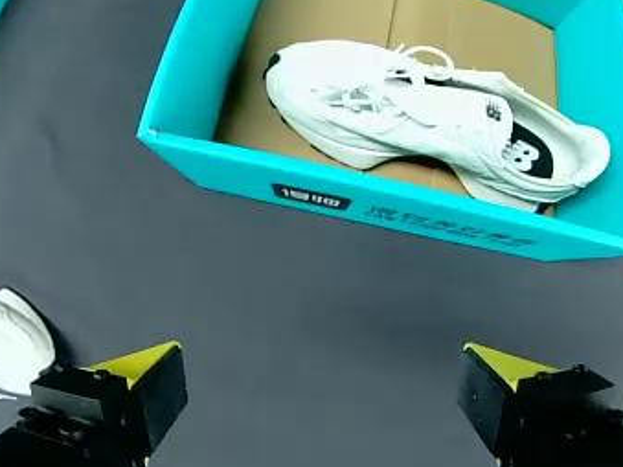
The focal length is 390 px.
distance camera to pixel (526, 247) (mm): 293
greater camera distance (pixel (296, 416), pixel (184, 98)): pixel (296, 416)
sensor-to-pixel (583, 35) distance (mm): 301
true distance pixel (583, 35) to pixel (39, 285) (mm): 647
pixel (258, 348) distance to camera (mm): 338
pixel (43, 179) depth from viewpoint (mm): 345
